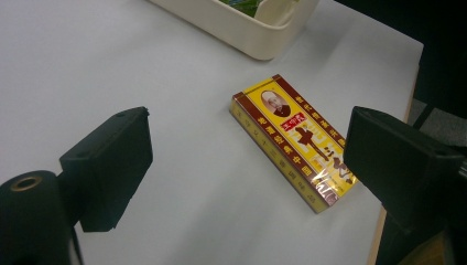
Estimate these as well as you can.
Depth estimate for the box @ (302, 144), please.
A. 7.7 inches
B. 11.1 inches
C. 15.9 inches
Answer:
A. 7.7 inches
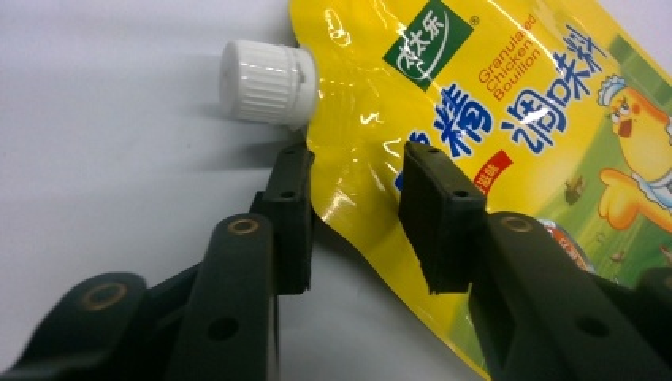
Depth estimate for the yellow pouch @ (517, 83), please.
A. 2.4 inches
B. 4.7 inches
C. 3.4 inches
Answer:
B. 4.7 inches
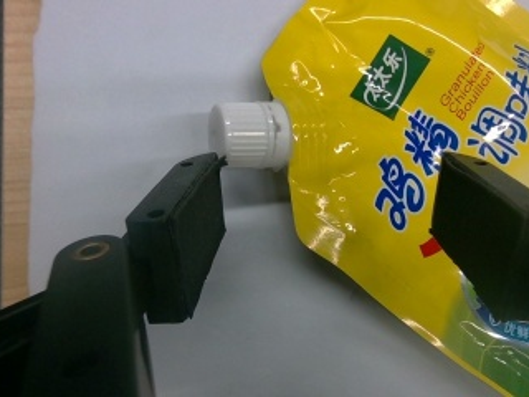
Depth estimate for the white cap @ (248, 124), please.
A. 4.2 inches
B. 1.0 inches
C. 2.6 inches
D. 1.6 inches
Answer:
A. 4.2 inches
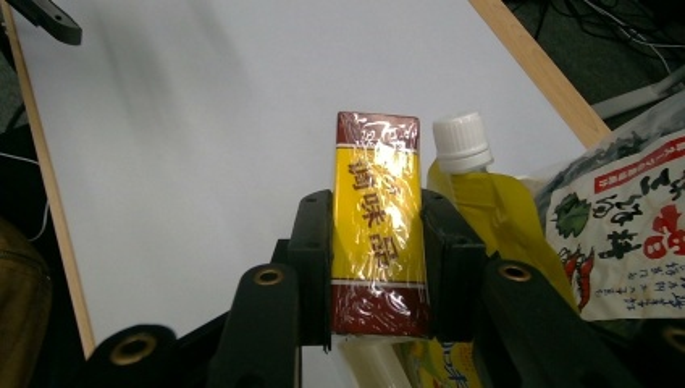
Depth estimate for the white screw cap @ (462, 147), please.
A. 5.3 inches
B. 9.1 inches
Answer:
A. 5.3 inches
